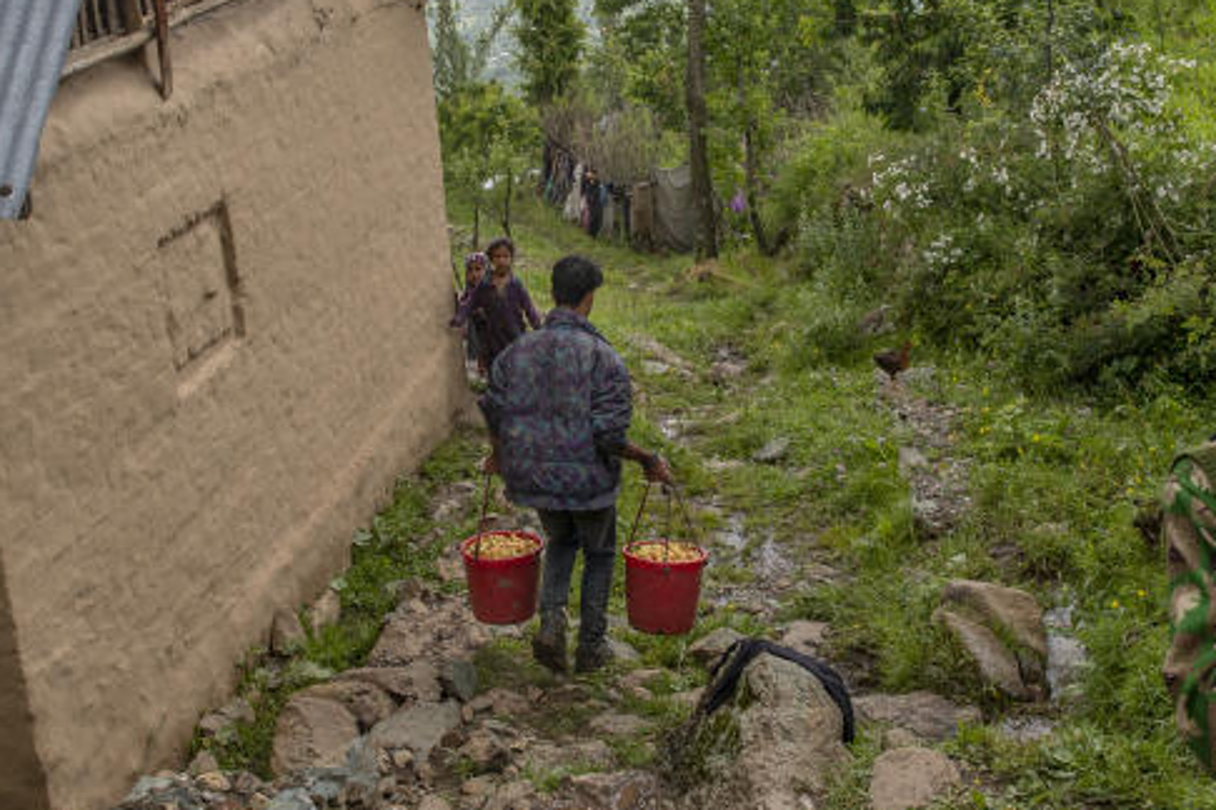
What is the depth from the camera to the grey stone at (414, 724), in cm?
575.8
